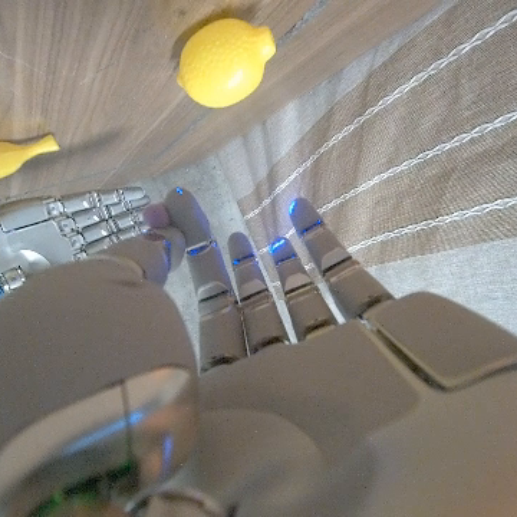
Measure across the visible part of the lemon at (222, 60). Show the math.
Physical size: about 6.2 cm
Opposite edges: (185, 42), (262, 79)
Size in the image = sqrt((262 - 185)^2 + (79 - 42)^2) = 85 px
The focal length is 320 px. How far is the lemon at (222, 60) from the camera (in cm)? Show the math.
Distance from the camera = focal length * physical size / size in the image = 320 * 6.2 / 85 = 23.3 cm
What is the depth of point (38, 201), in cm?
34.6
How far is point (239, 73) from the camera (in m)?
0.245
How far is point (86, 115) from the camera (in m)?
0.323
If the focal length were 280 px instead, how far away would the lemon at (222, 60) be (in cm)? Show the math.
Distance from the camera = focal length * physical size / size in the image = 280 * 6.2 / 85 = 20.4 cm
